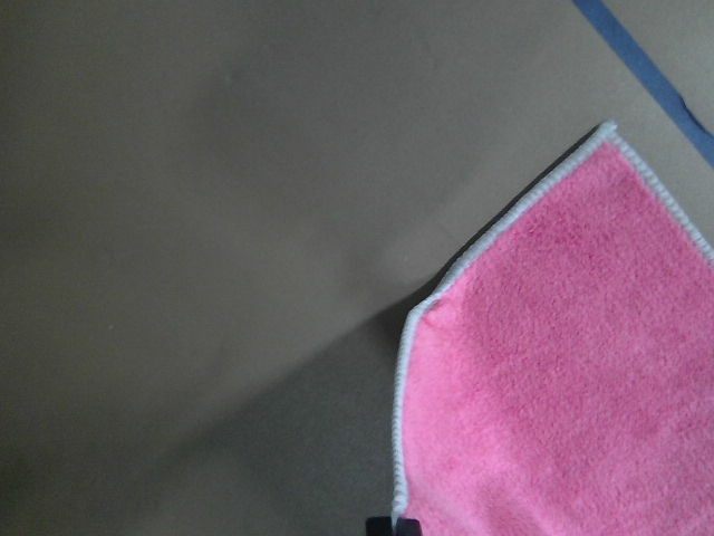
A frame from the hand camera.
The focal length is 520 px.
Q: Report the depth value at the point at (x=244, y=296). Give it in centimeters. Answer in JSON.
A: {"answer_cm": 24.5}
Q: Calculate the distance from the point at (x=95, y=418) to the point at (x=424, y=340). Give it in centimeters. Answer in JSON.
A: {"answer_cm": 16.4}
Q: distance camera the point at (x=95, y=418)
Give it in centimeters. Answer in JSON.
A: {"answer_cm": 25.1}
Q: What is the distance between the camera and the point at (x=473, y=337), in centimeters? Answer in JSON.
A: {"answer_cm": 24.8}
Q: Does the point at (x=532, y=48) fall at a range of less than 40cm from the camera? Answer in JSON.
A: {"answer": true}
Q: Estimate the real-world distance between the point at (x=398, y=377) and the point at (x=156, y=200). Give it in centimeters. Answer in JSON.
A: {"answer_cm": 13.9}
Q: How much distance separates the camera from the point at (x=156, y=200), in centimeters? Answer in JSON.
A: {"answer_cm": 23.8}
